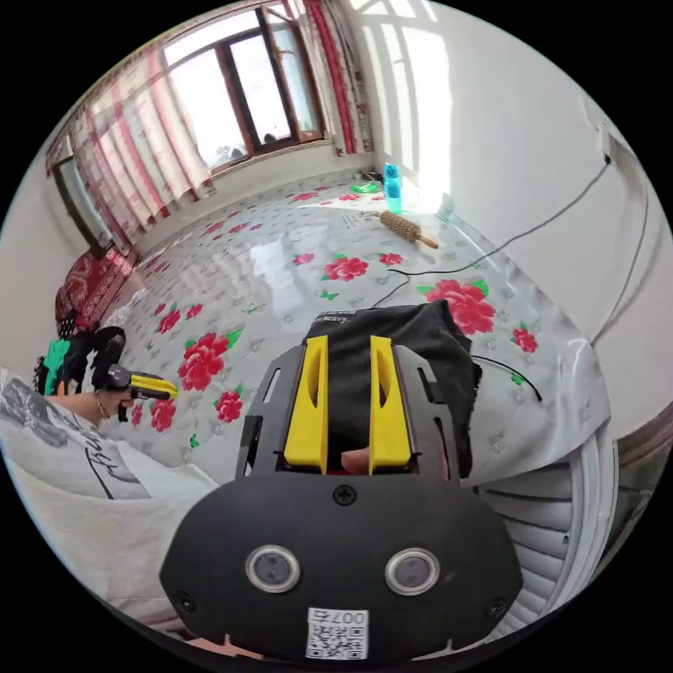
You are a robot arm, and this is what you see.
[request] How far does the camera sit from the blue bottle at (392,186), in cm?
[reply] 73.9 cm from the camera.
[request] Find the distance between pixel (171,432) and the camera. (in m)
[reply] 0.448 m or so.
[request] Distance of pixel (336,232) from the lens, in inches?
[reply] Maybe 34.3 in.
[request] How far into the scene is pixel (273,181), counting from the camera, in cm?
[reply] Looks like 138.3 cm.
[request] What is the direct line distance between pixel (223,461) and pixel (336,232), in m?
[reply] I'd say 1.004 m.
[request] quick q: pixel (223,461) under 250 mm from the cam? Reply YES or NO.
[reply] NO
